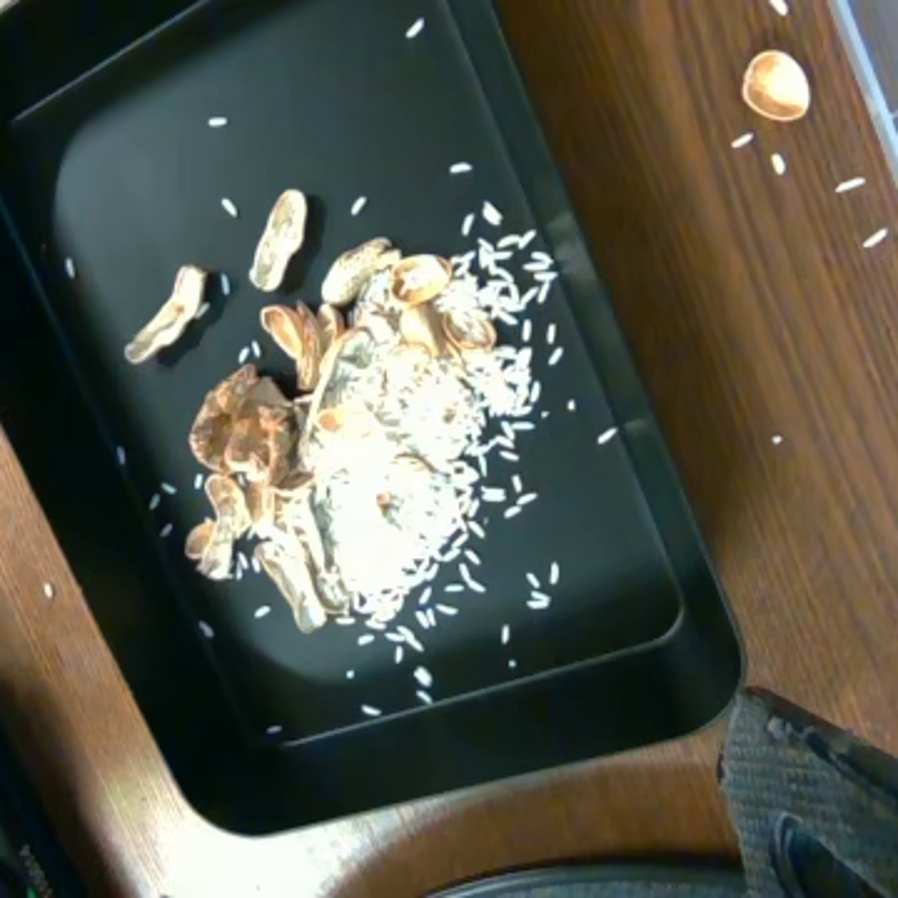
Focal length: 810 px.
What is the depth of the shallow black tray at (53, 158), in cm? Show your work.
Actual span ≈ 18.8 cm
Opposite edges: (38, 491), (595, 272)
Apparent span = √((595 - 38)² + (491 - 272)²) = 599 px
Distance = focal length × actual span / apparent span = 810 × 18.8 / 599 = 25.4 cm
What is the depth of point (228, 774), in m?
0.293
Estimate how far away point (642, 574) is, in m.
0.262
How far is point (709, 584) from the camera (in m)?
0.233
